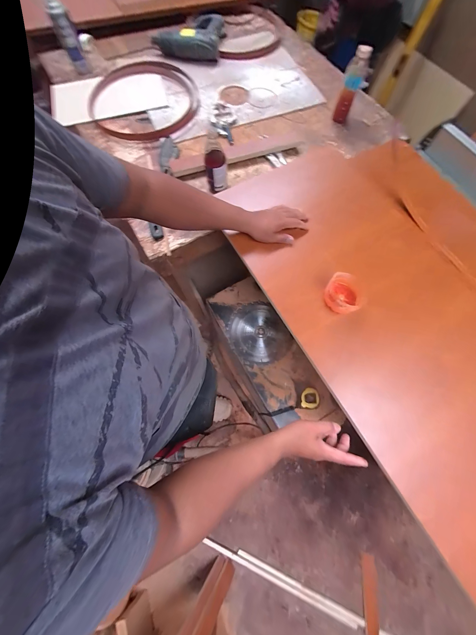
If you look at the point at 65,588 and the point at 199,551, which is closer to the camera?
the point at 65,588

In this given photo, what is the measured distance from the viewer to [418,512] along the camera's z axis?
426mm

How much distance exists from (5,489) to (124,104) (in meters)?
1.177

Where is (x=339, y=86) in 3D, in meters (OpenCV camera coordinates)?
(0.376, -0.853, 0.860)

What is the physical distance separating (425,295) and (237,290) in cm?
60.1

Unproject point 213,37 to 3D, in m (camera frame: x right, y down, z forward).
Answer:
(-0.087, -1.018, 0.854)

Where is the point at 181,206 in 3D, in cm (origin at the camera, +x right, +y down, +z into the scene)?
(-10.7, -21.4, 46.4)

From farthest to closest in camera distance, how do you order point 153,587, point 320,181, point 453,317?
point 153,587
point 320,181
point 453,317

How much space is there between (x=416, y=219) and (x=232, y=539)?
152.3cm

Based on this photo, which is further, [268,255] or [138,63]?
[138,63]

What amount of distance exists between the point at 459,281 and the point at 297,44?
109.9 centimetres

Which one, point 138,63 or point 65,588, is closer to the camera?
point 65,588

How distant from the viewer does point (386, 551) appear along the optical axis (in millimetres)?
1128

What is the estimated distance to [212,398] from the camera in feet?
1.829

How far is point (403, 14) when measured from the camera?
1176mm

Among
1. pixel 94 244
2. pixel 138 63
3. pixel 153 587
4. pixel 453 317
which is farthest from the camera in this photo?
pixel 153 587

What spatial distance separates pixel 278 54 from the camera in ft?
2.957

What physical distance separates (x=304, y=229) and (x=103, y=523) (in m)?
0.609

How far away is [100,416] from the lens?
0.628 feet

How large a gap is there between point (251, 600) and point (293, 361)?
3.823 feet

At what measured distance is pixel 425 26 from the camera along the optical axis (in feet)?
3.917

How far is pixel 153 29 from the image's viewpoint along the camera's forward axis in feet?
2.905

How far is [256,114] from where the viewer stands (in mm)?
821
